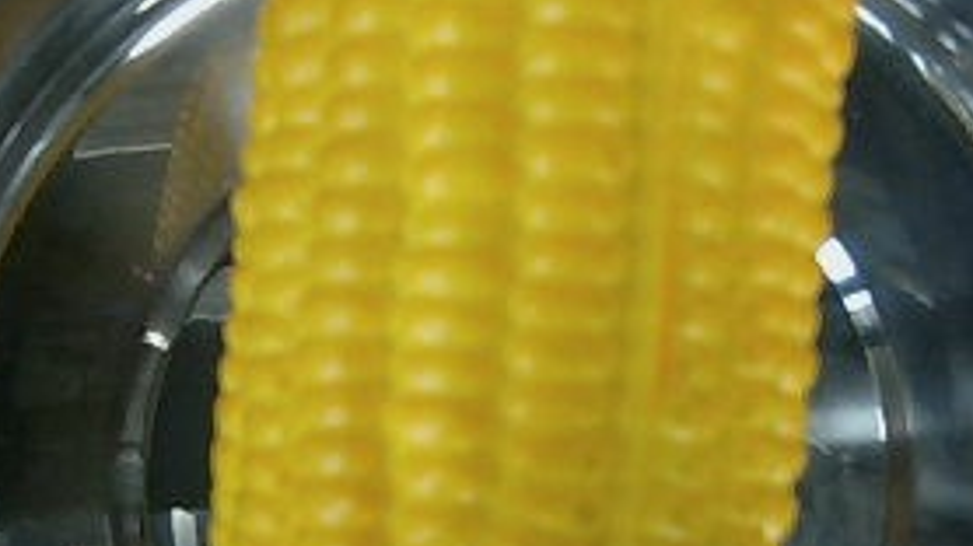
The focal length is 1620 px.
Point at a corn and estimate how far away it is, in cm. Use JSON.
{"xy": [558, 43], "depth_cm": 12.9}
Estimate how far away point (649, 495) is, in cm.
13.0
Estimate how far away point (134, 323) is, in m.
0.25
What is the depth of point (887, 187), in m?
0.26
